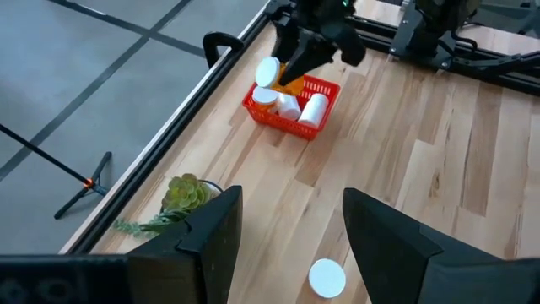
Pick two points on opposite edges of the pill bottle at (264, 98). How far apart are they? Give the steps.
True size ≈ 4.6 cm
Opposite edges: (252, 96), (278, 102)
Size in the image = √((278 − 252)² + (102 − 96)²) = 27 px
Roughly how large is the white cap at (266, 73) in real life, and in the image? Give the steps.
True size ≈ 4.3 cm
Opposite edges: (264, 86), (270, 57)
Size in the image = √((270 − 264)² + (86 − 57)²) = 30 px
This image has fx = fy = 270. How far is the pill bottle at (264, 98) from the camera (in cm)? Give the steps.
Depth = focal length × true size / size in the image = 270 × 4.6 / 27 = 46.0 cm
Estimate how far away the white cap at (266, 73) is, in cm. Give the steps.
Depth = focal length × true size / size in the image = 270 × 4.3 / 30 = 38.7 cm
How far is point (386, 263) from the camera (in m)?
0.076
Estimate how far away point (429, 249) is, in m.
0.061
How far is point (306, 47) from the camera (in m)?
0.363
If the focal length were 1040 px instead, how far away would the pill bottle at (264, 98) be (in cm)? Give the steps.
Depth = focal length × true size / size in the image = 1040 × 4.6 / 27 = 177.2 cm
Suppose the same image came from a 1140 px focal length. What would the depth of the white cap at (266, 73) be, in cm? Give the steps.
Depth = focal length × true size / size in the image = 1140 × 4.3 / 30 = 163.4 cm
